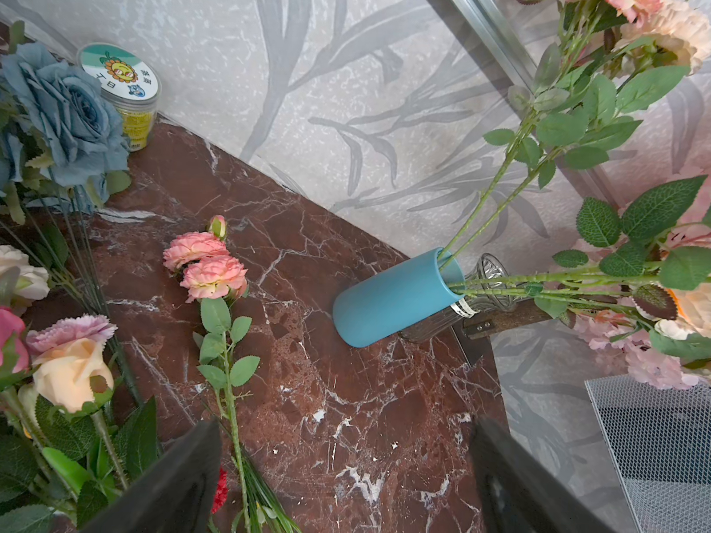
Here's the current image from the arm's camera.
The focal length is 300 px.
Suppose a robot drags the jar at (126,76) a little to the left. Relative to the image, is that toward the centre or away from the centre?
Away from the centre.
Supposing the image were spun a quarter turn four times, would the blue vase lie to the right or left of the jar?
Right.
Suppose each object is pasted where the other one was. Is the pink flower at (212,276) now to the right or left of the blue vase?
Right.
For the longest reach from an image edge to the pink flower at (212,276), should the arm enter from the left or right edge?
Right.
